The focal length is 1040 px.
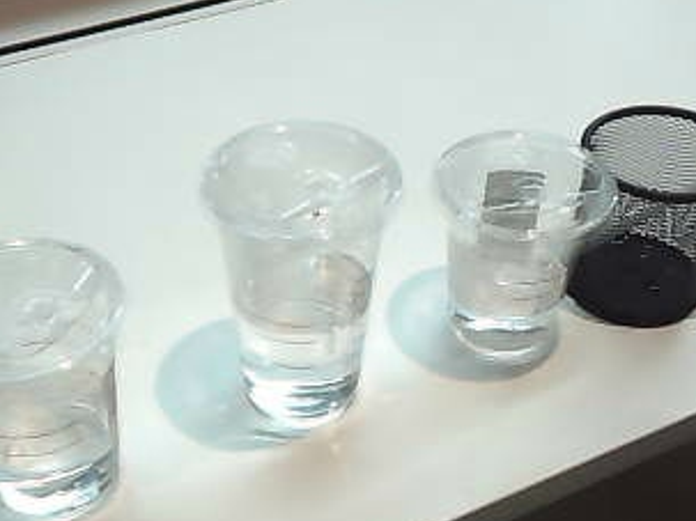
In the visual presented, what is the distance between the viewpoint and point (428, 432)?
0.57 m

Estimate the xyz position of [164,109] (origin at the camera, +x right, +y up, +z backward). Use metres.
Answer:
(-0.143, 0.118, -0.813)

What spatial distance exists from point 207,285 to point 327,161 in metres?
0.18

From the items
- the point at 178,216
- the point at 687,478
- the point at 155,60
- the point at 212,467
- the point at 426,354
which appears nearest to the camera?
the point at 212,467

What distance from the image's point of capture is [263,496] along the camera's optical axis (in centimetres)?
53.4

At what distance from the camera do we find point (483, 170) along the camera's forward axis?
22.79 inches

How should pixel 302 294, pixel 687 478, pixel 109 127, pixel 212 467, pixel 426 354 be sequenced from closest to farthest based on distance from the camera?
pixel 302 294 < pixel 212 467 < pixel 426 354 < pixel 109 127 < pixel 687 478

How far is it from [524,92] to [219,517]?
460 mm

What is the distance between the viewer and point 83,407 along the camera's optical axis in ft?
1.53

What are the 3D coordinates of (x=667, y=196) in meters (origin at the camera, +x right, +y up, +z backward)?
(0.173, 0.034, -0.585)

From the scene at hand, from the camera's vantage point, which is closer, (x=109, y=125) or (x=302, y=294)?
(x=302, y=294)

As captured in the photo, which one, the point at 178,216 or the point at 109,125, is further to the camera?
the point at 109,125

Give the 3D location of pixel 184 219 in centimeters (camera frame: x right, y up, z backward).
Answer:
(-11.2, 2.8, -70.9)

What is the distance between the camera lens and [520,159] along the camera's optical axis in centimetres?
58.5

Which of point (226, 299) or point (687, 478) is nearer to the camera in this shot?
point (226, 299)

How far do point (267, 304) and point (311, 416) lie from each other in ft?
0.29

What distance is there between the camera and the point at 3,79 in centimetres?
84.1

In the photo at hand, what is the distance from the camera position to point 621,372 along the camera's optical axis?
24.05 inches

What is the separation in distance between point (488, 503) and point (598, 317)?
0.532ft

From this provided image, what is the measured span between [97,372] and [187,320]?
172 mm

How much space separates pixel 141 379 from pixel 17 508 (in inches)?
4.42

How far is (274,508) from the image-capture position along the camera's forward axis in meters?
0.53

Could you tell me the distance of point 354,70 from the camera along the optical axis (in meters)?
0.86
